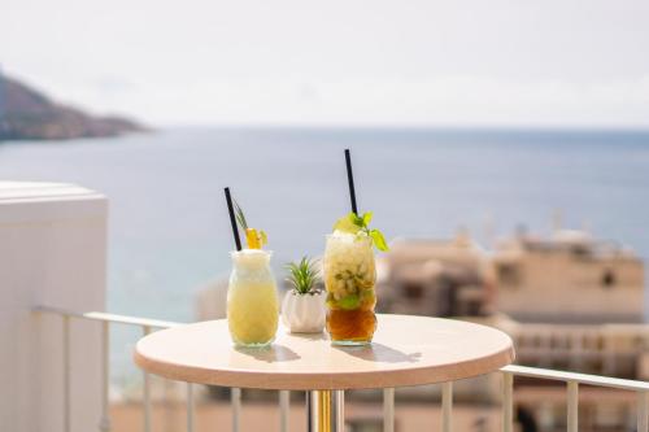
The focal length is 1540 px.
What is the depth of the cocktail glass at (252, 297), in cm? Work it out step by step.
Endpoints: (252, 249), (252, 346)
Actual size ≈ 15.8 cm
Apparent size = 346 - 249 = 97 px
Distance from the camera = focal length × actual size / apparent size = 1540 × 15.8 / 97 = 250.8 cm
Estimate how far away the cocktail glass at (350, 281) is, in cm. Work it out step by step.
Endpoints: (350, 233), (349, 345)
Actual size ≈ 17.9 cm
Apparent size = √((350 - 349)² + (345 - 233)²) = 112 px
Distance from the camera = focal length × actual size / apparent size = 1540 × 17.9 / 112 = 246.1 cm
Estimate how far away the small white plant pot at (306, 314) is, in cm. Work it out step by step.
Endpoints: (293, 289), (293, 333)
Actual size ≈ 7.4 cm
Apparent size = 333 - 289 = 44 px
Distance from the camera = focal length × actual size / apparent size = 1540 × 7.4 / 44 = 259.0 cm
